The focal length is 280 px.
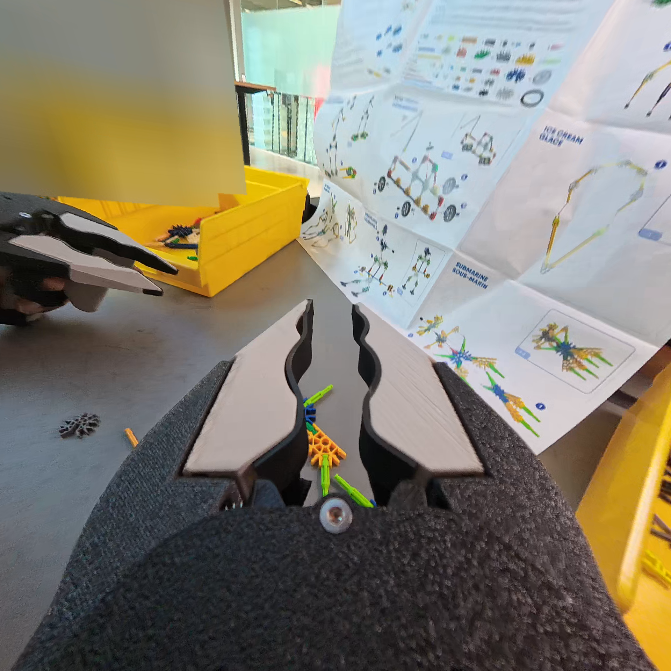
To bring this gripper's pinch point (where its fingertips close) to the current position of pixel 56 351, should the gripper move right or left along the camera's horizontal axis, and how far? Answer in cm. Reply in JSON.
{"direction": "left", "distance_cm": 27.0}

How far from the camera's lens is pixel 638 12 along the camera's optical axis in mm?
233

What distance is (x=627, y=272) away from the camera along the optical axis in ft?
0.76

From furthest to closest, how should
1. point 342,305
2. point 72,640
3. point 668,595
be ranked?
point 342,305 → point 668,595 → point 72,640

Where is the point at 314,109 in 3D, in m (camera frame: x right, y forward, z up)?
(-0.328, 4.371, 3.513)

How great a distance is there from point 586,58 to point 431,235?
189 millimetres

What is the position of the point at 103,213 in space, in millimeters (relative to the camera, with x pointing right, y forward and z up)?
(-320, 388, 168)

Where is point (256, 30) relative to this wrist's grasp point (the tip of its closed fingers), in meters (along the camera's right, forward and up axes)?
(-1.200, 4.135, 4.635)

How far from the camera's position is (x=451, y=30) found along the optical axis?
31.6 cm

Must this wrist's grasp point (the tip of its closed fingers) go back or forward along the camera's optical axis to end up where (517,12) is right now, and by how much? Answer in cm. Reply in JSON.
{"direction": "forward", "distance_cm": 12.9}

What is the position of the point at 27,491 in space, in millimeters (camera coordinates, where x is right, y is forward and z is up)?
(-198, 181, -100)

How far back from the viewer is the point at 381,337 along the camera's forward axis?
0.356 feet

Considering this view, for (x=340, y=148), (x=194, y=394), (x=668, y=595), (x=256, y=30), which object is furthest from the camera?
(x=256, y=30)

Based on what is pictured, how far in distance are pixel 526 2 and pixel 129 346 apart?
1.717 feet

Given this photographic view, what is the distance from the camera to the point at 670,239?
21.7 centimetres

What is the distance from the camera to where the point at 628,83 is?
0.24 m

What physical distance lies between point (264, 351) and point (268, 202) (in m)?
0.37

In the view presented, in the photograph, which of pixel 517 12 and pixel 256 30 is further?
pixel 256 30

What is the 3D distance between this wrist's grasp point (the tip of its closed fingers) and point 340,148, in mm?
408

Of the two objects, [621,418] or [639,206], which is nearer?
[639,206]

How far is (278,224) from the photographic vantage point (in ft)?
1.50

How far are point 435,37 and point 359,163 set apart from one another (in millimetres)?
150

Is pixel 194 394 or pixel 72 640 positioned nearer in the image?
pixel 72 640

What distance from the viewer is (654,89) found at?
0.23 meters

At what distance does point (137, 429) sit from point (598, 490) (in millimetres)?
337

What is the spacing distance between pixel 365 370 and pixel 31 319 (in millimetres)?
377

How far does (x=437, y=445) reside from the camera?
6.9 centimetres
